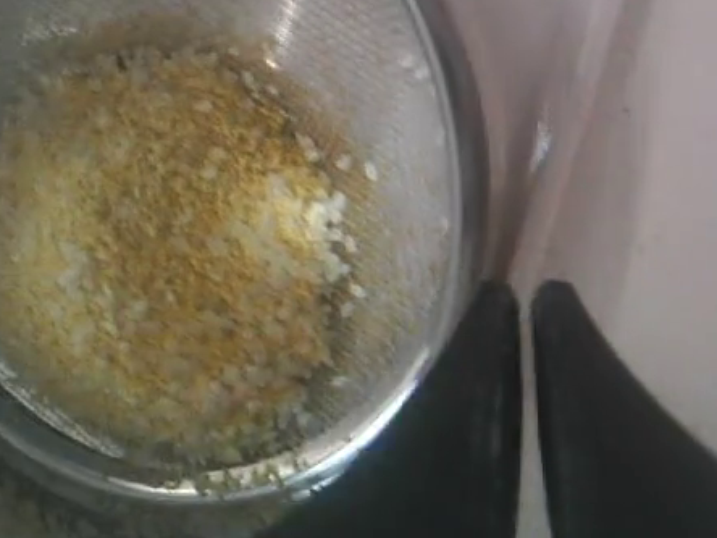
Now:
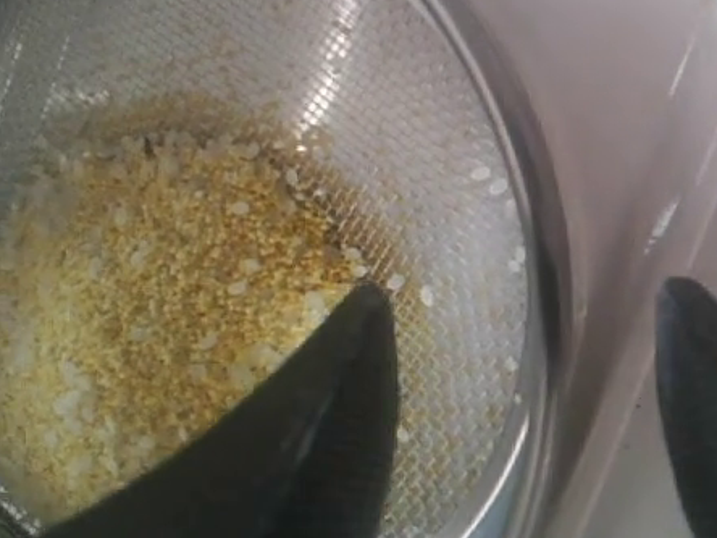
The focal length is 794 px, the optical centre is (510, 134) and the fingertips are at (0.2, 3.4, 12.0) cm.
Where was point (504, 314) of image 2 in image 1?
[436, 181]
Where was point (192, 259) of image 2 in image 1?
[168, 150]
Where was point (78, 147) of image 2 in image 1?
[57, 67]
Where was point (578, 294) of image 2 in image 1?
[496, 165]
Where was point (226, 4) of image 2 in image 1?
out of view
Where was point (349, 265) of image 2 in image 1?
[304, 151]
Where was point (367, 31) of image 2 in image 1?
out of view
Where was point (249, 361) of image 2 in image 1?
[223, 233]
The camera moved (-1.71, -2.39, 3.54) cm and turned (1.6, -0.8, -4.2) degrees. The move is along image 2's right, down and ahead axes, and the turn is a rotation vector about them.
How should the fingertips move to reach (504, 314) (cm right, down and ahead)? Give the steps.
Same point in image 1: (436, 181)
Lens distortion: small
With the camera's turn undone = (436, 181) rotated by (-1.6, 0.8, 4.2) degrees = (443, 198)
Disparity in y = 198 − 314 = -116 px
Pixels from centre = 198 − 134 = 64 px
Depth = (focal length × move down − pixels from centre × move ahead) / disparity = (794 × (-2.39) − 64 × 3.54) / (-116) = (-1897.66 − 226.56) / (-116) = -2124.22 / (-116) = 18.3 cm
Right of the camera = (x − centre x) × depth / focal length = (504 − 510) × 18.3 / 794 = -0.1 cm
Down from the camera = (y − centre y) × depth / focal length = (314 − 134) × 18.3 / 794 = 4.1 cm
Offset = (right, down, depth) − fingertips = (-0.1, 4.1, 18.3) − (0.2, 3.4, 12.0) = (-0.3, 0.7, 6.3) cm
Between the fingers? no
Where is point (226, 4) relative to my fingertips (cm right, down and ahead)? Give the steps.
Same point in image 1: out of view, so can't triangulate
Depth by eye ≈ 19.4 cm
Right of the camera = (x − centre x) × depth / focal length = (226 − 510) × 19.4 / 794 = -6.9 cm
Down from the camera = (y − centre y) × depth / focal length = (4 − 134) × 19.4 / 794 = -3.2 cm
Offset = (right, down, depth) − fingertips = (-6.9, -3.2, 19.4) − (0.2, 3.4, 12.0) = (-7.1, -6.6, 7.4) cm
Between the fingers? no
